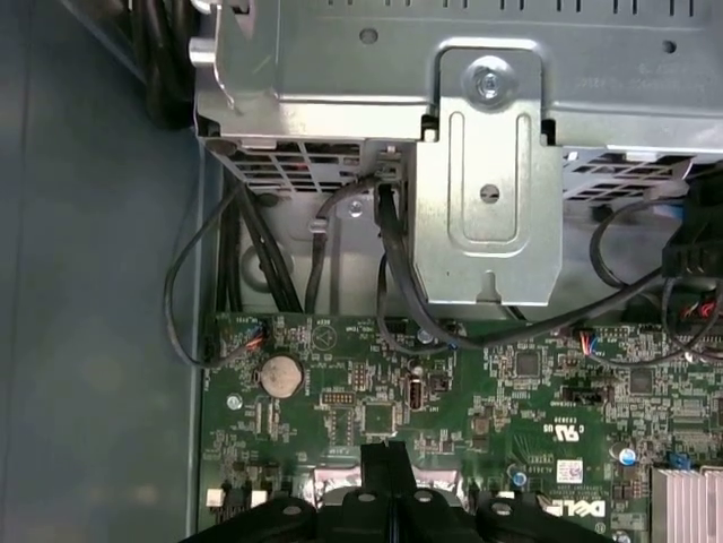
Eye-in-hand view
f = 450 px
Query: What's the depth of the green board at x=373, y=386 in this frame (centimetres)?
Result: I'd say 22.4 cm.
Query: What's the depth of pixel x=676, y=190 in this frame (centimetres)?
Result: I'd say 19.6 cm.
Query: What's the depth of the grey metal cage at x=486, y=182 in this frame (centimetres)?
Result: I'd say 14.5 cm.
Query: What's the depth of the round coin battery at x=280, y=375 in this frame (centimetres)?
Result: I'd say 21.8 cm.
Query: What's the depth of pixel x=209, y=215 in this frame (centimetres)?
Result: I'd say 20.4 cm.
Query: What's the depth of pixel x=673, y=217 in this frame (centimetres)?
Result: I'd say 23.9 cm.
